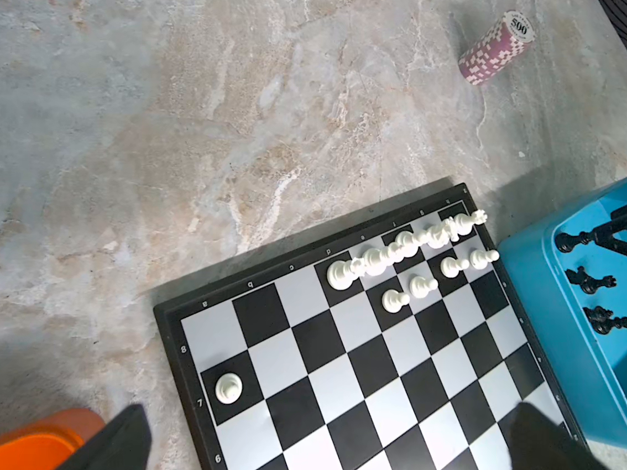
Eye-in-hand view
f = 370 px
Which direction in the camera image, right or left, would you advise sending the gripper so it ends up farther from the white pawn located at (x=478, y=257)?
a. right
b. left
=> b
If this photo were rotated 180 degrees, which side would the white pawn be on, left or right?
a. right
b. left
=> b
